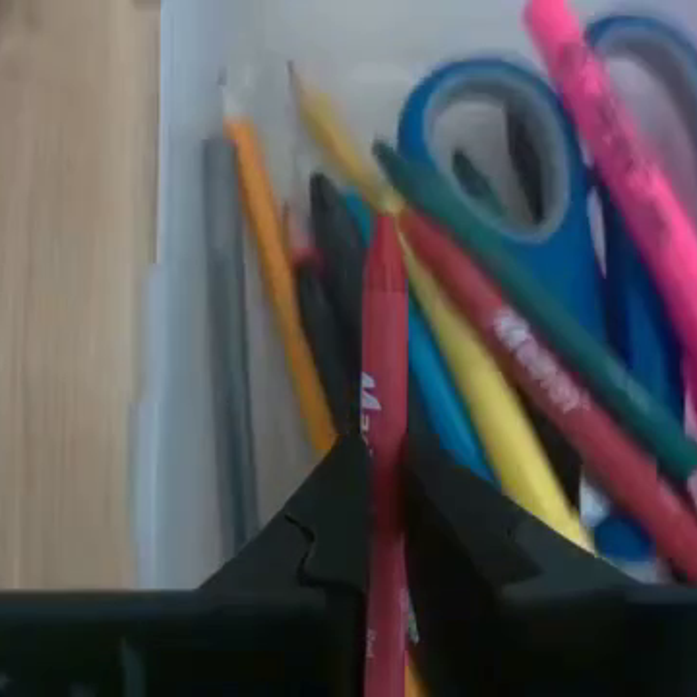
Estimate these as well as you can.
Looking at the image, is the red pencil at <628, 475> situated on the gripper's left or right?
right
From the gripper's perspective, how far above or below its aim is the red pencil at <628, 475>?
0.7 centimeters down
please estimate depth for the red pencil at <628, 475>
11.7 centimeters
